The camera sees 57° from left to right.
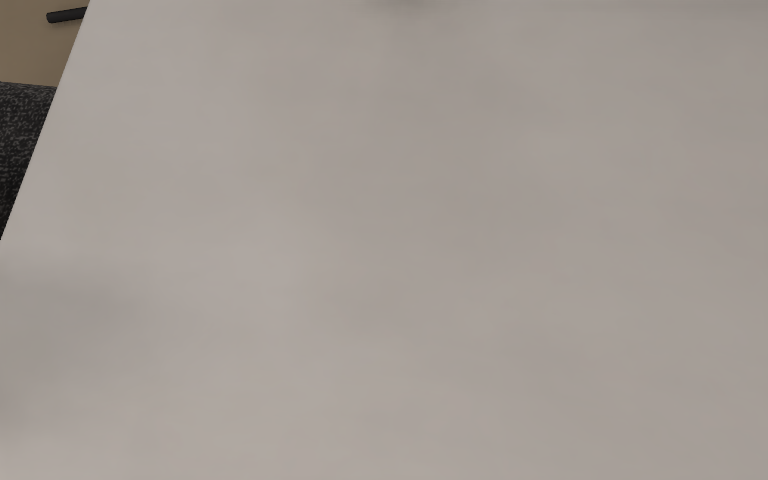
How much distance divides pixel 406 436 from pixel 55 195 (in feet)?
1.07

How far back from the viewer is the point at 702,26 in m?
0.49

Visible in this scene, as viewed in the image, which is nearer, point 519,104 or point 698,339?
point 698,339

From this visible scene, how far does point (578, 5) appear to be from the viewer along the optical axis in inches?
20.35

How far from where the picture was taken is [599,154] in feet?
1.56

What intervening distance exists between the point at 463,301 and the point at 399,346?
5.1 cm

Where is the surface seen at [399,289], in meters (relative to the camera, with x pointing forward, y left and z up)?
(0.470, -0.010, -0.033)

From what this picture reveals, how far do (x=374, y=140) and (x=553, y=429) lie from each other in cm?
23.3

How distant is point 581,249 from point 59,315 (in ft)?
1.21

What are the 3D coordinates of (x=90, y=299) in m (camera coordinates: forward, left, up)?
(0.507, 0.212, -0.043)

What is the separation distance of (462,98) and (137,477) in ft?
1.12

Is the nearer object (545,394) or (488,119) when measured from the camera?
(545,394)

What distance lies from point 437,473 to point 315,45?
1.074 ft

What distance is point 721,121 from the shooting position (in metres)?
0.47

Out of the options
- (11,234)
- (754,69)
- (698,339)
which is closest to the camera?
(698,339)

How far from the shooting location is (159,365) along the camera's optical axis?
48.1 cm

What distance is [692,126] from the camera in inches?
18.58

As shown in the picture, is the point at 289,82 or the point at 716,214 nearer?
the point at 716,214

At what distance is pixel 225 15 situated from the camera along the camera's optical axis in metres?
0.57

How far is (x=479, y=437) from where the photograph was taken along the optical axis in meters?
0.43

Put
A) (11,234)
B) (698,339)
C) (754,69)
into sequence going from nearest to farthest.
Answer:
(698,339) → (754,69) → (11,234)

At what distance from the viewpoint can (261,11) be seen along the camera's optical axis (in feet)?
1.85

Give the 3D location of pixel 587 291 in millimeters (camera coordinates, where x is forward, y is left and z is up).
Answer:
(448, -130, -33)
